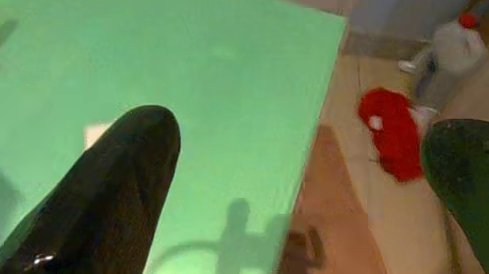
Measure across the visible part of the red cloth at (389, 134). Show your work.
Physical size ≈ 11.5 cm
Opposite edges: (372, 142), (416, 124)
Size in pixels = sqrt((416 - 372)^2 + (142 - 124)^2) = 48 px
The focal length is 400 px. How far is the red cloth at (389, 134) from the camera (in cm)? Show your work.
Depth = focal length * physical size / size in pixels = 400 * 11.5 / 48 = 95.8 cm
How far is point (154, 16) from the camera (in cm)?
44.9
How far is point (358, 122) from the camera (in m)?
1.020
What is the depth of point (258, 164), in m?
0.342
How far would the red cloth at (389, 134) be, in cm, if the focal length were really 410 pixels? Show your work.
Depth = focal length * physical size / size in pixels = 410 * 11.5 / 48 = 98.2 cm
